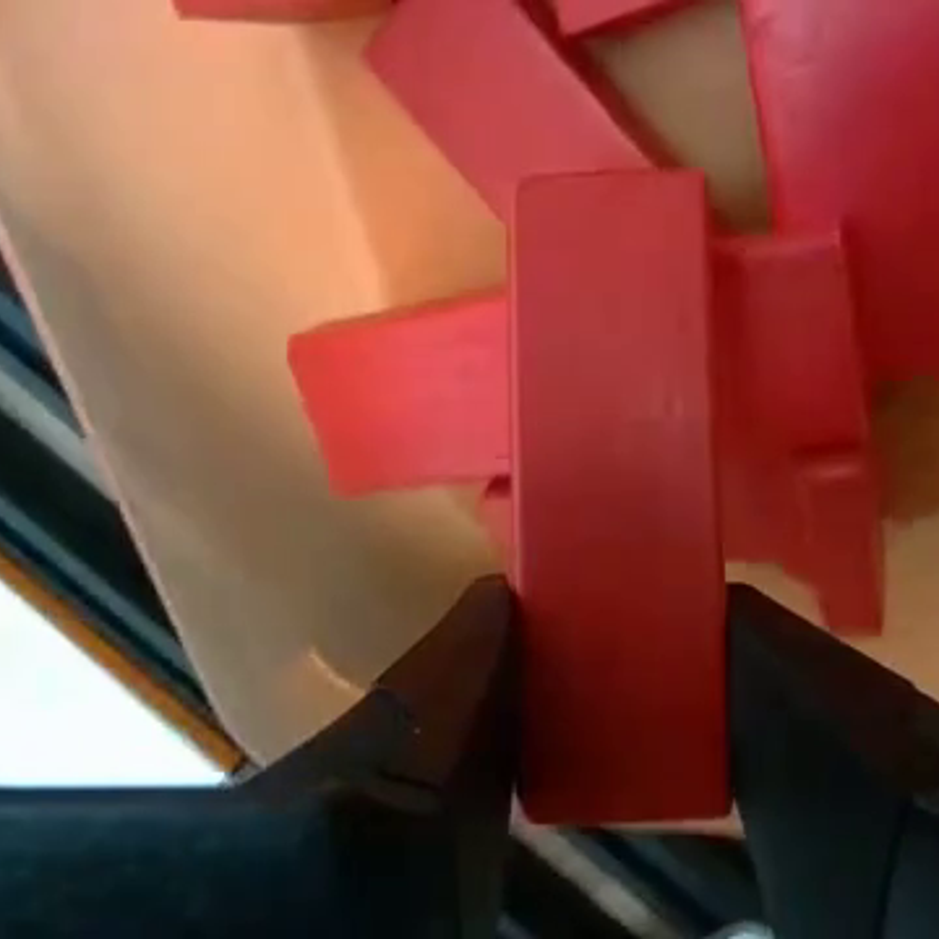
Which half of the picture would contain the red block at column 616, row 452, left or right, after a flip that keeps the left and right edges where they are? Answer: right
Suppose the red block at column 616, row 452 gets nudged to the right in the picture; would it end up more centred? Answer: no
